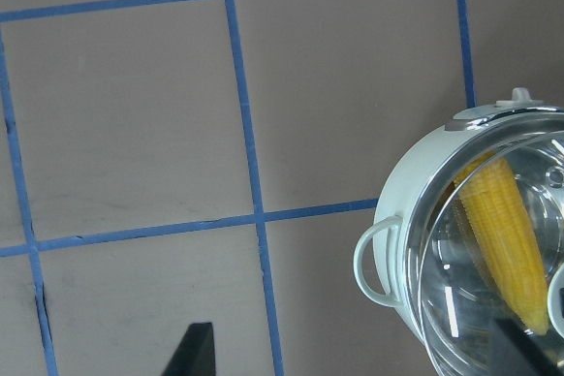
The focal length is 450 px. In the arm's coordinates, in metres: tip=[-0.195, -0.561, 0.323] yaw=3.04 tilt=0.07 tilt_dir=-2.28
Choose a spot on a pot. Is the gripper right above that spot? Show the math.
Pot: at (560, 153)
Spot straight below the gripper: (313, 208)
Gap right in the picture ≈ 0.230 m
Gap up in the picture ≈ 0.058 m
Picture right, in the arm's axes = (cos(yaw), sin(yaw)) = (cos(3.04), sin(3.04)) = (-0.995, 0.101)
Picture up, in the arm's axes = (-sin(yaw), cos(yaw)) = (-0.101, -0.995)
Move = gap right · picture right + gap up · picture up = 0.230 · (-0.995, 0.101) + 0.058 · (-0.101, -0.995) = (-0.235, -0.034) m
New position = tip + move = (-0.195, -0.561) + (-0.235, -0.034) = (-0.430, -0.595) m
Distance to move = √((-0.235)² + (-0.034)²) = 0.237 m
Lined up (within 0.02 m)? 0.237 ≥ 0.02, so no
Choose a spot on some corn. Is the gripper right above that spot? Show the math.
Corn: at (498, 217)
Spot straight below the gripper: (313, 208)
Gap right in the picture ≈ 0.159 m
Gap up in the picture ≈ 0.002 m
Picture right, in the arm's axes = (cos(yaw), sin(yaw)) = (cos(3.04), sin(3.04)) = (-0.995, 0.101)
Picture up, in the arm's axes = (-sin(yaw), cos(yaw)) = (-0.101, -0.995)
Move = gap right · picture right + gap up · picture up = 0.159 · (-0.995, 0.101) + 0.002 · (-0.101, -0.995) = (-0.158, 0.014) m
New position = tip + move = (-0.195, -0.561) + (-0.158, 0.014) = (-0.353, -0.547) m
Distance to move = √((-0.158)² + 0.014²) = 0.159 m
Lined up (within 0.02 m)? 0.159 ≥ 0.02, so no
